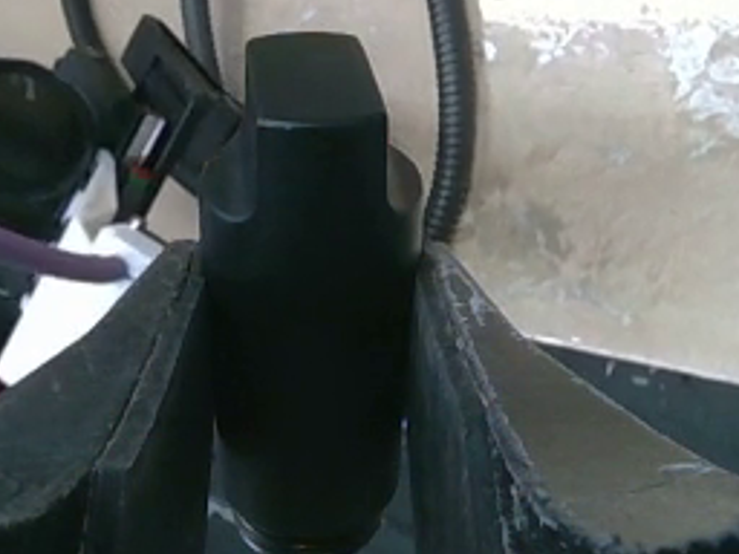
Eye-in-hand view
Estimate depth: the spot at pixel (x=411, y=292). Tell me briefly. The z-distance from the camera to the spot at pixel (x=411, y=292) is 5.1 in.
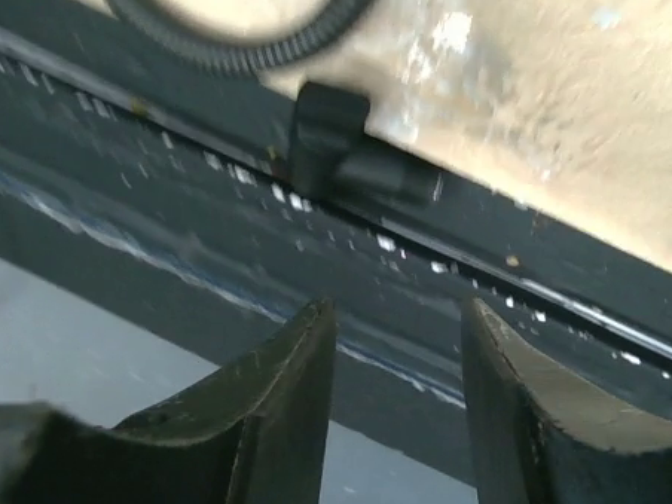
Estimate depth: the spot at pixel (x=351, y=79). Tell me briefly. The z-distance from the camera to the spot at pixel (x=351, y=79) is 8.5 in.
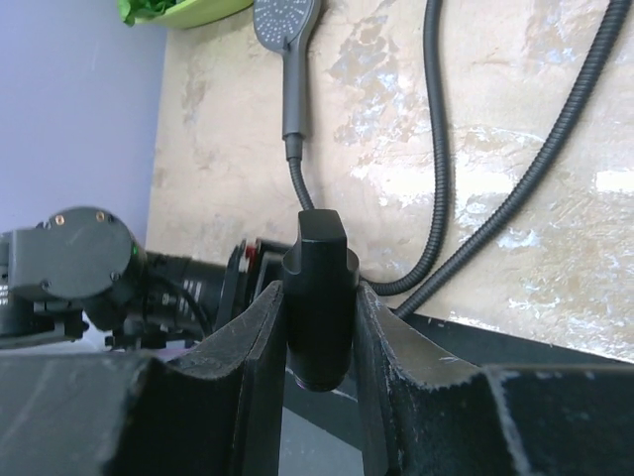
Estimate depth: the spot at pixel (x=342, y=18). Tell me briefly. The z-distance from the camera to the spot at pixel (x=342, y=18) is 18.3 in.
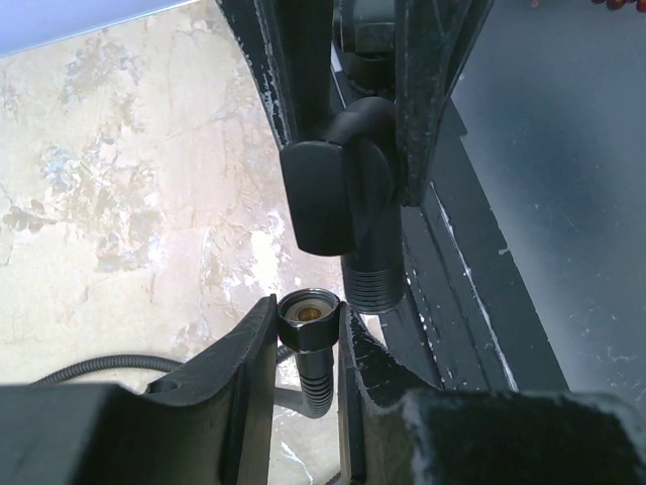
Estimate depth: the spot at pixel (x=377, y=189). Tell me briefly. The z-distance from the camera to the spot at pixel (x=377, y=189) is 3.5 in.
